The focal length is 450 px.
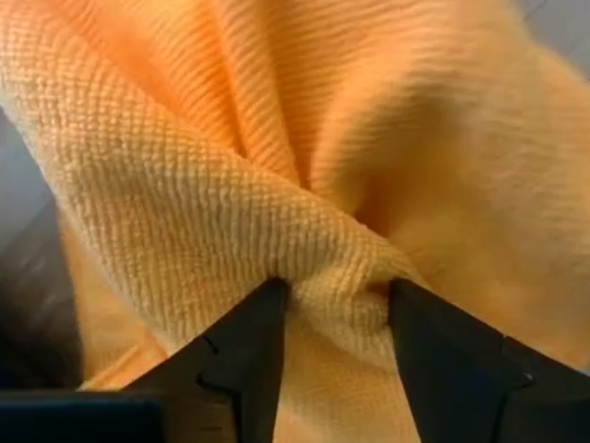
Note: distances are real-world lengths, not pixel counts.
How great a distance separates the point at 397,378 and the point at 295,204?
0.059 m

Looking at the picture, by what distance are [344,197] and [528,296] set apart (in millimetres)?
52

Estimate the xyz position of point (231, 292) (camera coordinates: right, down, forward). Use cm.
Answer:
(-1.6, 1.8, 11.2)

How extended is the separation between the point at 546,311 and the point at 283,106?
8.2cm

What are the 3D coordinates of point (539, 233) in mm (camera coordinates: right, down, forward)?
(55, 3, 100)

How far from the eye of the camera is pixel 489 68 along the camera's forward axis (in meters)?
0.090

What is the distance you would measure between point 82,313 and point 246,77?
110 mm

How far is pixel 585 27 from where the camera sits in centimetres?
9.4

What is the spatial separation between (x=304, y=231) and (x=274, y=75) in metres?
0.037

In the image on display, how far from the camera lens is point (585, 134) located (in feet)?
0.312

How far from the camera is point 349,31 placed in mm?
98

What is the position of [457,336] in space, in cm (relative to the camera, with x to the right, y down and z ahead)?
(2.7, 1.9, 7.4)

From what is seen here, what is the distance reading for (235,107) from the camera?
105mm

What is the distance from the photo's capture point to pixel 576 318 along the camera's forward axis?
0.354 ft

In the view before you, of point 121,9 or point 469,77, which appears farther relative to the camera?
point 121,9

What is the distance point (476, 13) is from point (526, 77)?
0.055 ft

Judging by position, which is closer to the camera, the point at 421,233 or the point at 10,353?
the point at 421,233

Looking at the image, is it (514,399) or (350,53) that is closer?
(514,399)

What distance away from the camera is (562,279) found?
0.336 ft

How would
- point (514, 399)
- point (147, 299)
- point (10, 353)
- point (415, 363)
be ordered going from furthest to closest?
point (10, 353), point (147, 299), point (415, 363), point (514, 399)

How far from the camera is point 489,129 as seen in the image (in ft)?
0.309

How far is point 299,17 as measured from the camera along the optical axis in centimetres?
10.0

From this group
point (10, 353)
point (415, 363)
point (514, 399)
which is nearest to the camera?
point (514, 399)
